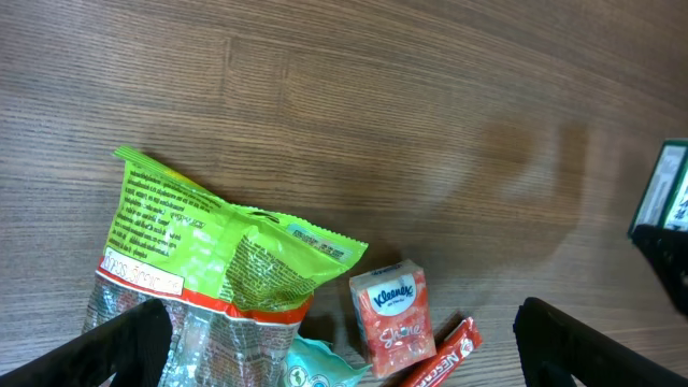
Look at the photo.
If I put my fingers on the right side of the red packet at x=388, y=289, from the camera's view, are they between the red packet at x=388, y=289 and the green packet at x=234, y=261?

no

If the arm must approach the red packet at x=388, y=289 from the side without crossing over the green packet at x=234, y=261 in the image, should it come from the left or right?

right

